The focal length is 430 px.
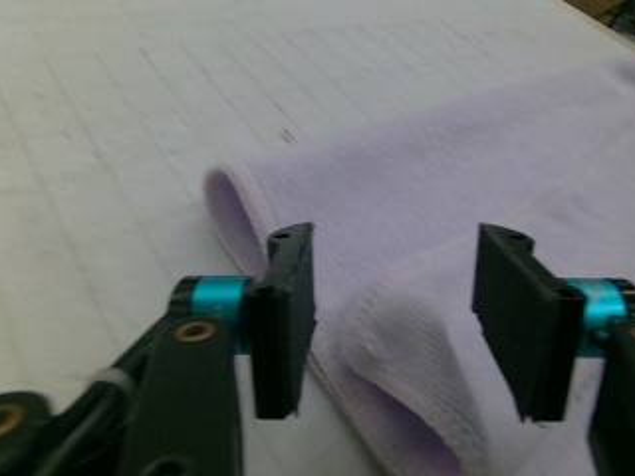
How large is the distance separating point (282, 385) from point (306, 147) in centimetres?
11.0

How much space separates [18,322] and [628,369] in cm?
13.6

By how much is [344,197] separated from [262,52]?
0.114 metres

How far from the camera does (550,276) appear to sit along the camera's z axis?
74mm

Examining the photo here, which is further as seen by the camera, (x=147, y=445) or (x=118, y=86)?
(x=118, y=86)

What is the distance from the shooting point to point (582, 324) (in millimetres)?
66

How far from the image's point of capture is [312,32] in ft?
0.843

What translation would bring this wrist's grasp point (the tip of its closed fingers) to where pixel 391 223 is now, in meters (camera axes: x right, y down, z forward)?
(0.009, -0.013, 0.051)

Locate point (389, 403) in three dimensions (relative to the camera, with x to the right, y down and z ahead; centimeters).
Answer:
(1.7, 3.8, 9.9)

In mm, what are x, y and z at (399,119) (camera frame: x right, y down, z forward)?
(38, -55, 197)

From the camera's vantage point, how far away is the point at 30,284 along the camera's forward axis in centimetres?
12.5

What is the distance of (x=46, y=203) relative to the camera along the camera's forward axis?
0.472 feet

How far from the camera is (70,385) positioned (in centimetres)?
11.0

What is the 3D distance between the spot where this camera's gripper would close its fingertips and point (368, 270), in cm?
2.8

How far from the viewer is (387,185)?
6.84 inches

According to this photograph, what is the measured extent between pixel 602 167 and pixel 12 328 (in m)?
0.261

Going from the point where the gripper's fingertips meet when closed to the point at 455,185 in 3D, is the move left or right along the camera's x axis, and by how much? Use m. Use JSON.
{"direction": "right", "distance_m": 0.042}

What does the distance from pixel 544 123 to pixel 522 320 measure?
0.665ft

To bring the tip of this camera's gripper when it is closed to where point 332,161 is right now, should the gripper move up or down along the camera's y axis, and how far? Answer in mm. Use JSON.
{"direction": "up", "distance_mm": 37}

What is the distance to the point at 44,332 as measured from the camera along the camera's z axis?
0.118 metres

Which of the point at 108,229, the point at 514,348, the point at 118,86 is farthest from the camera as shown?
the point at 118,86

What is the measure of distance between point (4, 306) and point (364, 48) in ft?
0.724

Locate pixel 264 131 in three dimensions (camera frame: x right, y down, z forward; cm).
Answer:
(-2.2, -4.6, 18.9)

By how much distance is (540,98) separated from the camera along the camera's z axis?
252mm

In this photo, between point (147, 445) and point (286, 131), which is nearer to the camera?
point (147, 445)

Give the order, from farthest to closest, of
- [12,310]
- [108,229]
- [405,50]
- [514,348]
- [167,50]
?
[405,50] > [167,50] > [108,229] > [12,310] > [514,348]

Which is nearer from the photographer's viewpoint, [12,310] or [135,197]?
[12,310]
